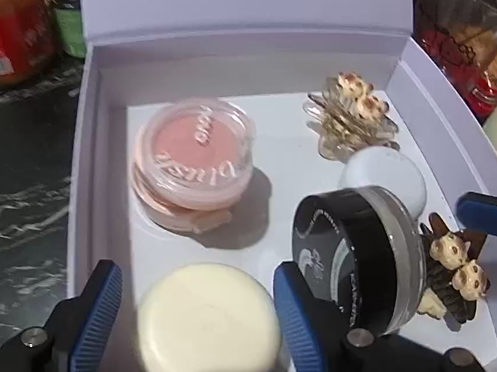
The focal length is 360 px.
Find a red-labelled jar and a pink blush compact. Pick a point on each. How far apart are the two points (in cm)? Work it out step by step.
Red-labelled jar: at (3, 7), depth ≈ 20.9 cm
Pink blush compact: at (195, 147), depth ≈ 15.8 cm
Gap across the image ≈ 17.3 cm
Depth gap = 20.9 − 15.8 = 5.1 cm
Total distance = √(gap across the image² + depth gap²) = √(17.3² + 5.1²) = 18.0 cm
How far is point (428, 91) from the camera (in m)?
0.208
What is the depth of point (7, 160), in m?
0.218
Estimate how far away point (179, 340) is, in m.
0.109
